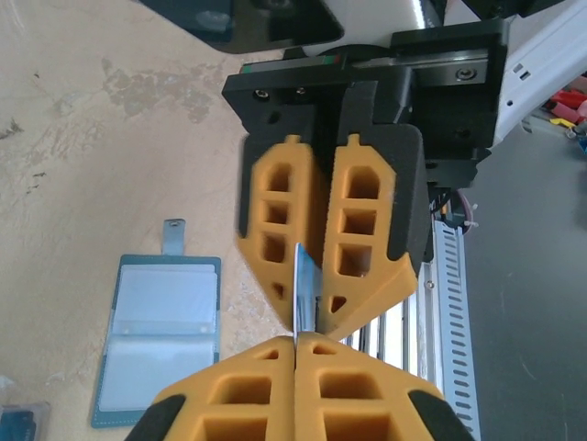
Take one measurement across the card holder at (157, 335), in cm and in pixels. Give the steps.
Actual size: about 10.7 cm
Edge pixels: (109, 318), (218, 338)
Size in pixels = sqrt((218 - 109)^2 + (338 - 318)^2) = 111 px
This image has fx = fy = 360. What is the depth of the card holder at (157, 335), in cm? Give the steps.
Distance from the camera = focal length * actual size / size in pixels = 360 * 10.7 / 111 = 34.7 cm
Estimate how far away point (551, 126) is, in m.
0.695
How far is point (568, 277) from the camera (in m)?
0.509
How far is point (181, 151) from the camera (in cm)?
46.3
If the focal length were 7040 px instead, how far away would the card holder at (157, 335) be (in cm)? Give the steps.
Distance from the camera = focal length * actual size / size in pixels = 7040 * 10.7 / 111 = 678.6 cm
